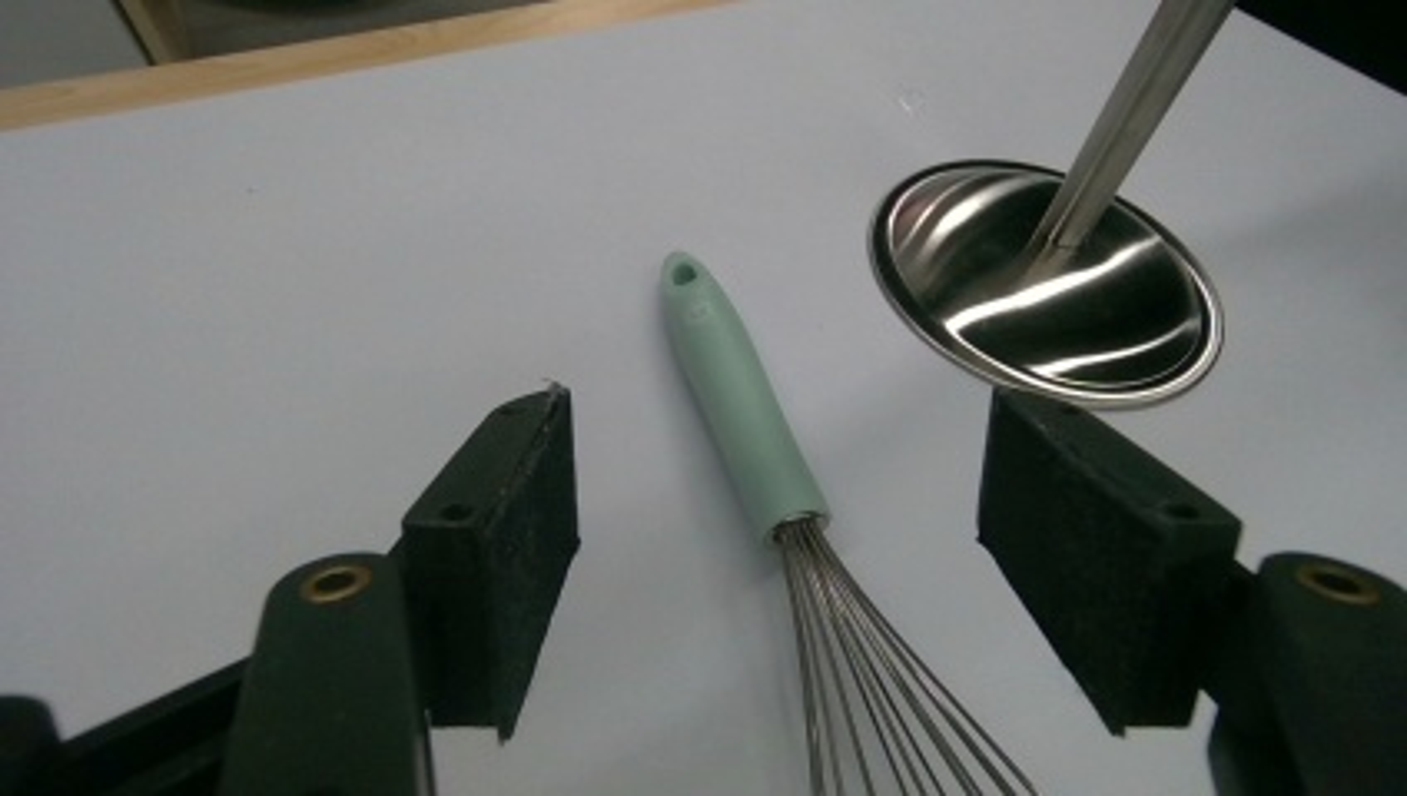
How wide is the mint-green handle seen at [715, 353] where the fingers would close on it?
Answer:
0.023m.
